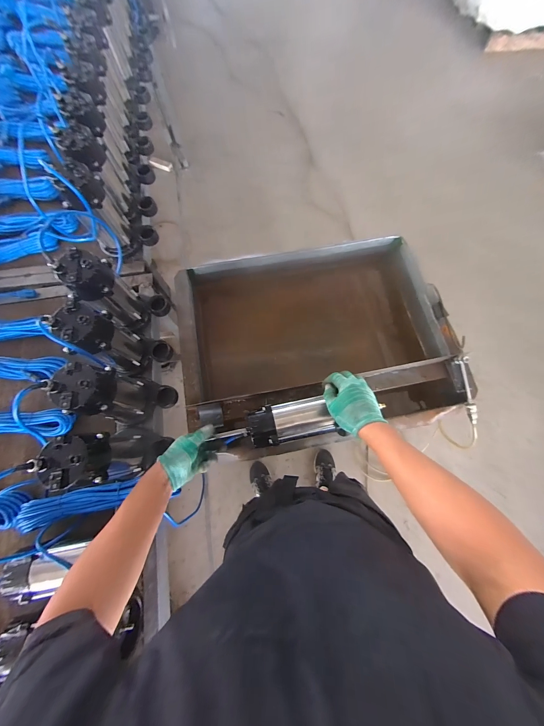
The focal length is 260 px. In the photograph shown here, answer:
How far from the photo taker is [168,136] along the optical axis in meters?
1.65

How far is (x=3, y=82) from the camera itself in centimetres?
93.9

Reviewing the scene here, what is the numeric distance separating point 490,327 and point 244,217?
1.91 meters

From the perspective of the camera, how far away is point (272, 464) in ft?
4.45

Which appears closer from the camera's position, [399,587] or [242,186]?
[399,587]

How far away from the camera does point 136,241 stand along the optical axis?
79.9 cm

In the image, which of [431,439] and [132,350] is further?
[431,439]

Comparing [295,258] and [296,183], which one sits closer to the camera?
[295,258]

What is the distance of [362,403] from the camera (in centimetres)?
47.8

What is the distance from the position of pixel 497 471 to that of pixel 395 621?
1.50 metres

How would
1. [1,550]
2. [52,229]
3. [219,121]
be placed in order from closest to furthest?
1. [1,550]
2. [52,229]
3. [219,121]

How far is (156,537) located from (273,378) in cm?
51.6

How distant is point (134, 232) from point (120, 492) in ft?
2.38

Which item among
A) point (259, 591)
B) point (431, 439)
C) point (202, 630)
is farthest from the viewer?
point (431, 439)

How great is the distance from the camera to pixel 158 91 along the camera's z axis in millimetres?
1491

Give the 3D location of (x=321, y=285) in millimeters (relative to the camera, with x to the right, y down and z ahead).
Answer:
(157, -249, 827)

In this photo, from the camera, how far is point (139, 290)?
0.76 metres

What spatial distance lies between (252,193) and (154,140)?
2.281 feet

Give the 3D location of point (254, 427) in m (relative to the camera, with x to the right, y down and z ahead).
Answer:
(-0.040, 0.143, 0.582)

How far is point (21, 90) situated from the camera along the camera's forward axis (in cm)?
92.9

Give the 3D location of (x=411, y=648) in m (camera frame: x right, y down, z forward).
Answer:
(0.097, 0.199, 0.181)

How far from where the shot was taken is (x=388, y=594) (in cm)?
23.0

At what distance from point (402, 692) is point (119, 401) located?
61.2cm
